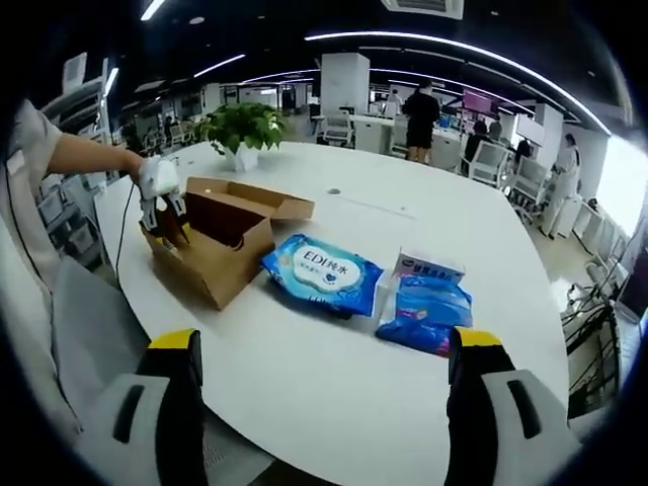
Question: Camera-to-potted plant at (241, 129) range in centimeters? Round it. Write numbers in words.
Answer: Sixty-eight centimetres

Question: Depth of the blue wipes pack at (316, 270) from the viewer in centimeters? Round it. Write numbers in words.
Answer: Thirty-two centimetres

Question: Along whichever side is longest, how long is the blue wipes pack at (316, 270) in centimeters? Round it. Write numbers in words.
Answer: Seventeen centimetres

